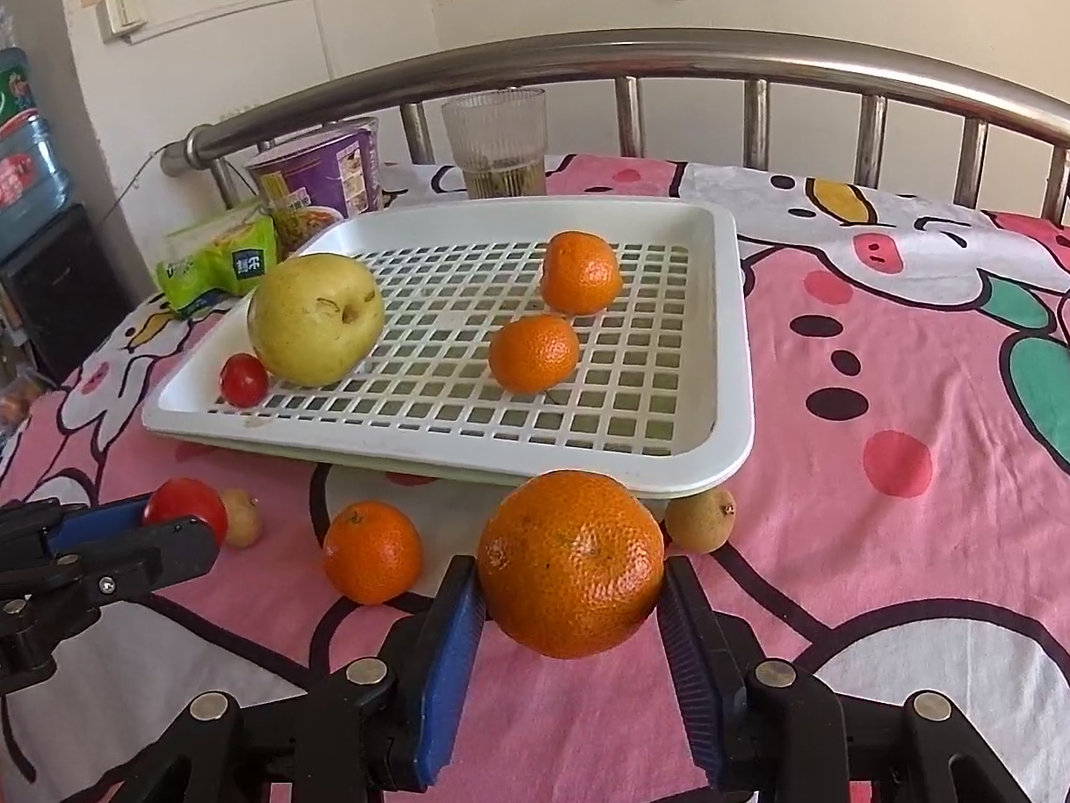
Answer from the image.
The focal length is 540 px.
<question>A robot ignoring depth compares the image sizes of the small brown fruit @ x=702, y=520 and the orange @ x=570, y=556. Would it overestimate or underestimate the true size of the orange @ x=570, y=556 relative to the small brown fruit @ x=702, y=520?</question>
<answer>Overestimate</answer>
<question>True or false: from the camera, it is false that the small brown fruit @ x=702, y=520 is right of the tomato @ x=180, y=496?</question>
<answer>False</answer>
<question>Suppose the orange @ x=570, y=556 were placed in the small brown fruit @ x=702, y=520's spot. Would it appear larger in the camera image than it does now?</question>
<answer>No</answer>
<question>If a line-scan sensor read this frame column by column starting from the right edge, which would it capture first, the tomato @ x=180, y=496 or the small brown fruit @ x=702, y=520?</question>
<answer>The small brown fruit</answer>
